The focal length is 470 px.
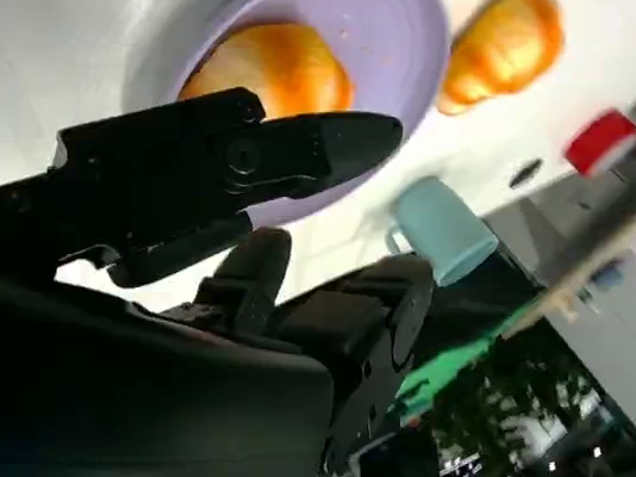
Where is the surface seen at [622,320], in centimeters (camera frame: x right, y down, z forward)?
(139.4, 37.4, 203.8)

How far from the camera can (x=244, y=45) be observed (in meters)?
0.221

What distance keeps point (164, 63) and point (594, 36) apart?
0.417 metres

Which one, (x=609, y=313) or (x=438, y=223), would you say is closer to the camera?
(x=438, y=223)

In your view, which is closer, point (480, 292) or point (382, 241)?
point (382, 241)

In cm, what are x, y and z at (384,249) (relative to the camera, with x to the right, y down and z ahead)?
(8.5, 1.5, 59.5)

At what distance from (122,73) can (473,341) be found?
973mm

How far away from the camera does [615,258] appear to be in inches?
73.62

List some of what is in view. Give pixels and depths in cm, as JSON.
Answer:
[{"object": "plate", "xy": [403, 39], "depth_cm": 29.2}, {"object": "bun", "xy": [273, 81], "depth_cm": 22.4}, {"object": "mug", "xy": [444, 231], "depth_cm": 46.1}]

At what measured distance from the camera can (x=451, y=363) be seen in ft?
3.715

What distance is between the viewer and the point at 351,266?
0.585 metres

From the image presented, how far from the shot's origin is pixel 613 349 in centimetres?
209.5

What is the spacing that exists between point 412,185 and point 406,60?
196 millimetres

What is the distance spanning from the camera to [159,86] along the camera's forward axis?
23.7 centimetres

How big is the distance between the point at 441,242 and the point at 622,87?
0.360 meters

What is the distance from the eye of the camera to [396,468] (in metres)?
3.259

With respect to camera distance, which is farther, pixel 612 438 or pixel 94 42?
pixel 612 438

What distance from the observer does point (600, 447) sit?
4305mm
